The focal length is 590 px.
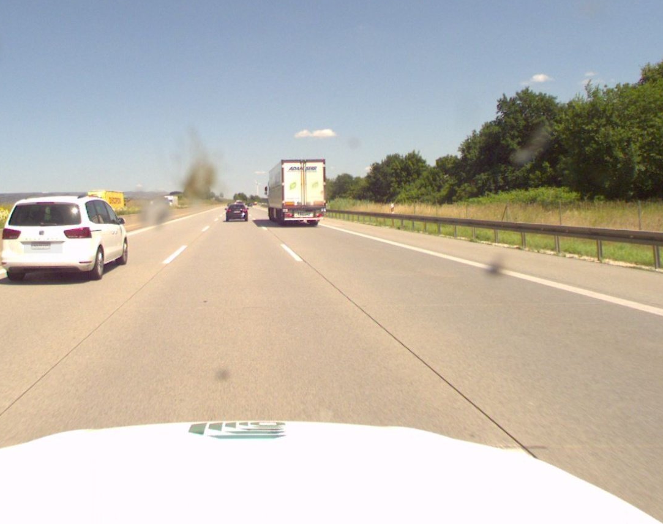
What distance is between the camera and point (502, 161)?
244ft

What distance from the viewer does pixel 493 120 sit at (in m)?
72.3

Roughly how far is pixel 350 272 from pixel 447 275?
191 centimetres

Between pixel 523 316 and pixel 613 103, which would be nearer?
pixel 523 316

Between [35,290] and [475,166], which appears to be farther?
[475,166]

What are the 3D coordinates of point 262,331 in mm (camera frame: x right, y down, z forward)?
(-846, 786, 6962)

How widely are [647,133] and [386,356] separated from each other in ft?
117

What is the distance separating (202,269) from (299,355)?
7994mm

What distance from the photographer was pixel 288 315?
26.1ft

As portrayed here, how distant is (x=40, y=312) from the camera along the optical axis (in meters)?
7.82

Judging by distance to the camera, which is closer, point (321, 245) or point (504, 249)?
point (504, 249)

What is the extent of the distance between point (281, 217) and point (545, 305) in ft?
95.4

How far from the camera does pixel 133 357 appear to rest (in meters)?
5.72

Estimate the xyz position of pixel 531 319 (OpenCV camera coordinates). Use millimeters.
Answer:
(2360, 660, 8019)

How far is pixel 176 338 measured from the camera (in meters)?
6.47

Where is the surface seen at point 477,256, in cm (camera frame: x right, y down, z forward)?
(363, -22, 1651)

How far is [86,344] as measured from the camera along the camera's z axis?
6179 millimetres

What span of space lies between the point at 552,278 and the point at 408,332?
5816 millimetres

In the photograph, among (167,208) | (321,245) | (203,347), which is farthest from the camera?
(167,208)

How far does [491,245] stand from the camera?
20.4 meters

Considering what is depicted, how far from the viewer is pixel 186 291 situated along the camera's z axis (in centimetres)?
988

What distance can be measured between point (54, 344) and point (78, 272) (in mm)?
4109

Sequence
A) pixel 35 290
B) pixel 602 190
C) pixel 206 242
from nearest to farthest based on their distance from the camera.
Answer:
pixel 35 290 → pixel 206 242 → pixel 602 190
